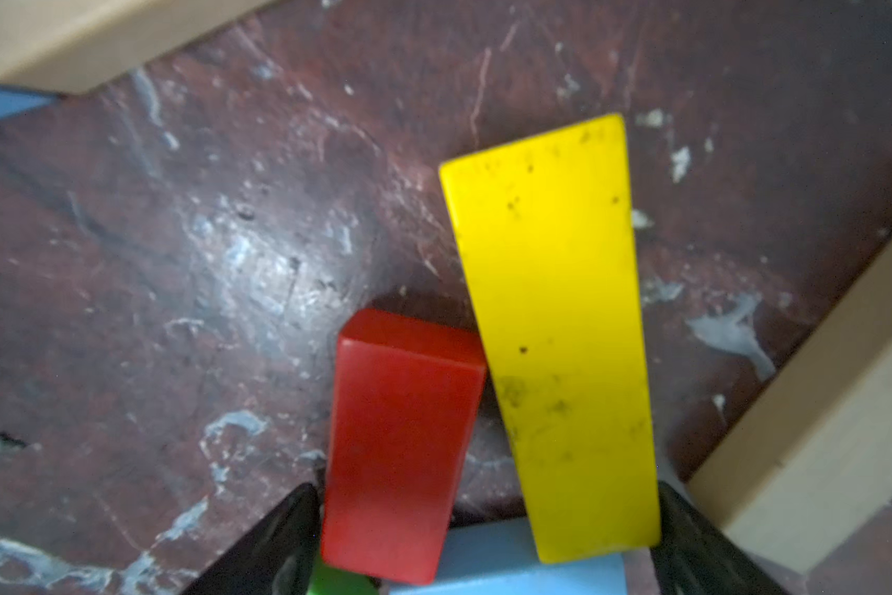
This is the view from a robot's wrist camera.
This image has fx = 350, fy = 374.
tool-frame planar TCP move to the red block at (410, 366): Left 0.5 inches, then up 1.9 inches.
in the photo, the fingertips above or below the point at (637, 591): Above.
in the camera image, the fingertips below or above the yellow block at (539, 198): Below.
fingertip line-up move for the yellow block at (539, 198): Right 0.4 inches, then up 3.0 inches.
